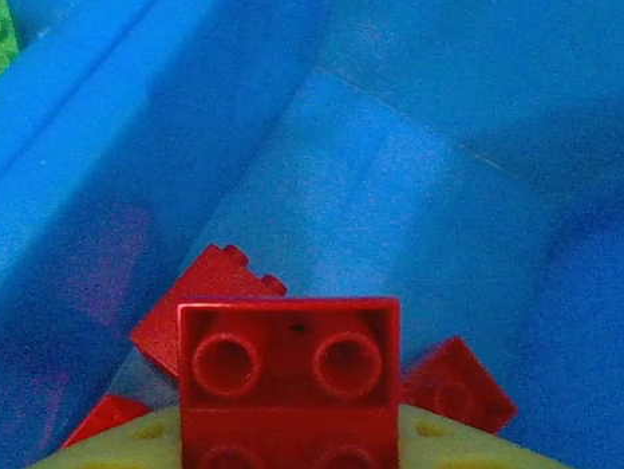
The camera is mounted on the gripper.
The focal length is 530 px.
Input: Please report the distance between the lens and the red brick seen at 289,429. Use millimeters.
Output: Approx. 69 millimeters
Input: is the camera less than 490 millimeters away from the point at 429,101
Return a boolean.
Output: True
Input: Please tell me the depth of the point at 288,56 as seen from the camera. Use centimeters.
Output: Approx. 17.4 centimeters
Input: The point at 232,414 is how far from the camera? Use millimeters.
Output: Approx. 69 millimeters
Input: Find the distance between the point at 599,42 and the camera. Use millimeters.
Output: Approx. 167 millimeters
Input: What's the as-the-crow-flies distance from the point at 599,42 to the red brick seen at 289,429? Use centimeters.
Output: Approx. 15.9 centimeters
